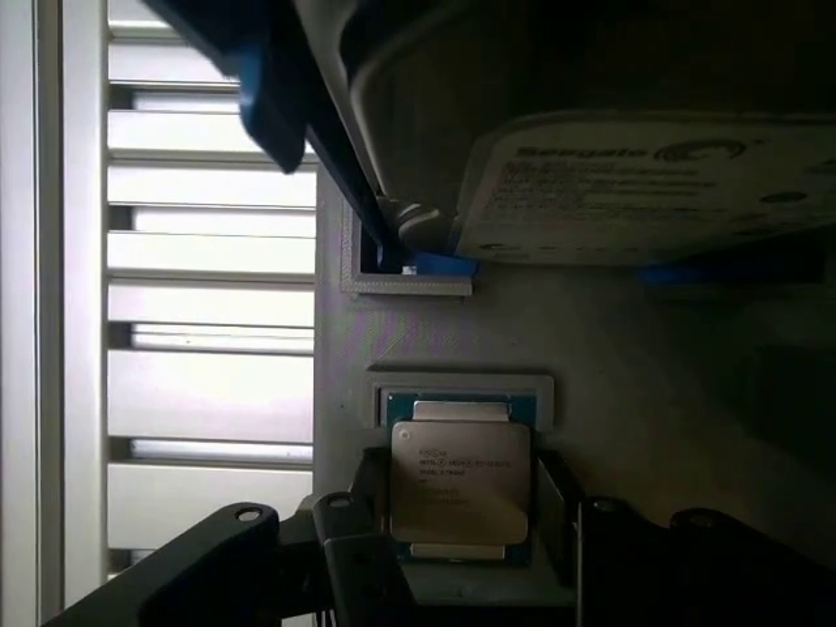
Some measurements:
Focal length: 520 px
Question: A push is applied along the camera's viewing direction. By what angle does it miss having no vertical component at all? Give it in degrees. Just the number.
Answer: 86

